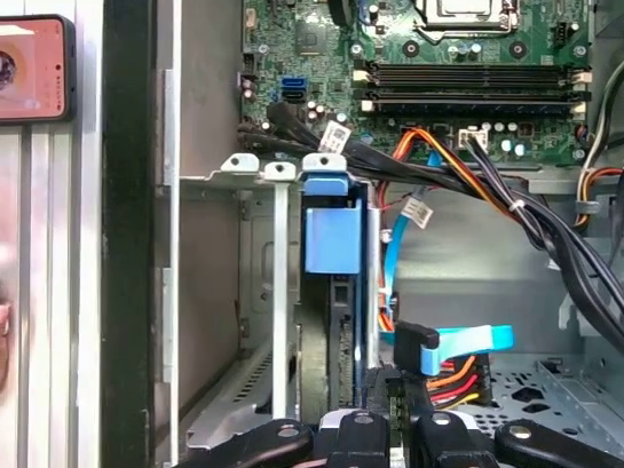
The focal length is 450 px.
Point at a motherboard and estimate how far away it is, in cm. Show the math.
Pixel: (449, 32)
Opposite edges: (244, 48), (589, 48)
Span in pixels = 589 − 244 = 345 px
Actual span ≈ 24.3 cm
Depth = focal length × actual span ÷ span in pixels = 450 × 24.3 ÷ 345 = 31.7 cm
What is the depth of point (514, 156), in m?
0.316
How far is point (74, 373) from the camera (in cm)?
34.7
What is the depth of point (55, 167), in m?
0.344
